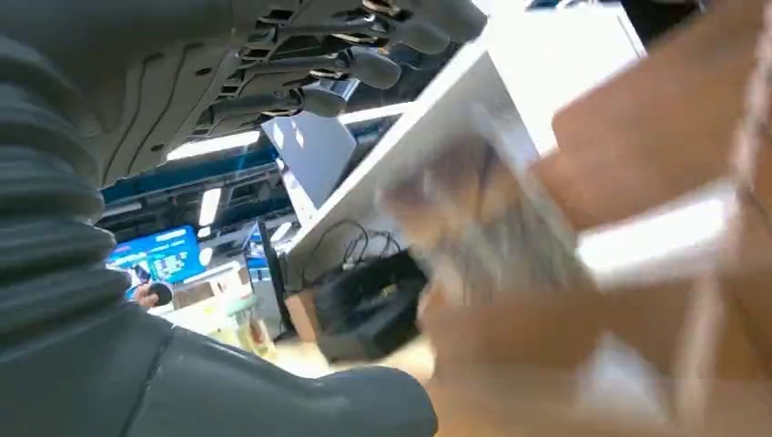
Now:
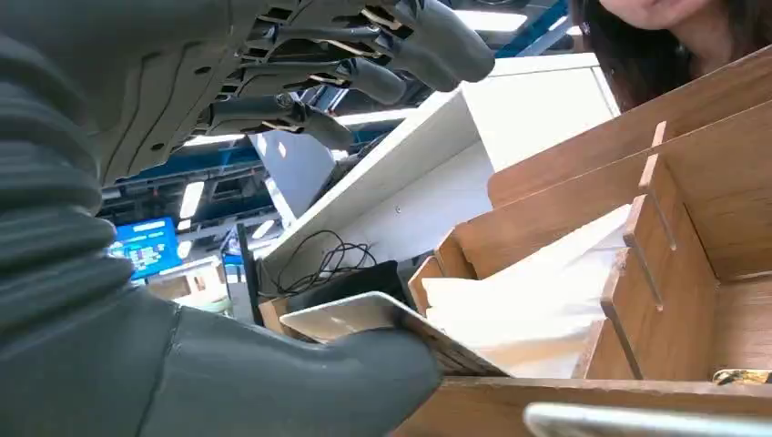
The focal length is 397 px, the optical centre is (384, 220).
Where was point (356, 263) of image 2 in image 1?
[380, 251]
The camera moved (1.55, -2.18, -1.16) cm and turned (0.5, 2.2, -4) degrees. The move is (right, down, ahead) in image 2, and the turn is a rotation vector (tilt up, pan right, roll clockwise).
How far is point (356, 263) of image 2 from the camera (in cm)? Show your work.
Match in image 1: (380, 251)
Lens distortion: small
Corrected for the turn = (380, 251) rotated by (-0.5, -2.2, 4) degrees = (362, 254)
Shift in y = 254 - 263 = -9 px, too small to triangulate
Depth by eye ≈ 90.3 cm
